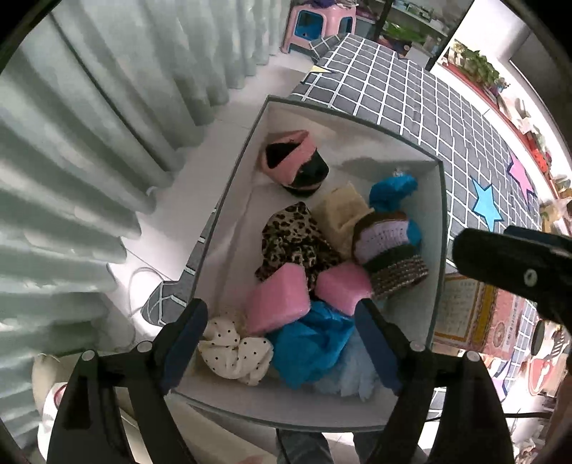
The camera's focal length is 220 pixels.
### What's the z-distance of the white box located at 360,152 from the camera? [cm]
The white box located at 360,152 sits about 23.0 centimeters away.

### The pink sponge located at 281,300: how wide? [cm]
Roughly 4.2 centimeters.

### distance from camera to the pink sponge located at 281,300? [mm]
Approximately 167 millimeters.

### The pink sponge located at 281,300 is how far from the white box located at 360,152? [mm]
I'd say 189 millimeters.

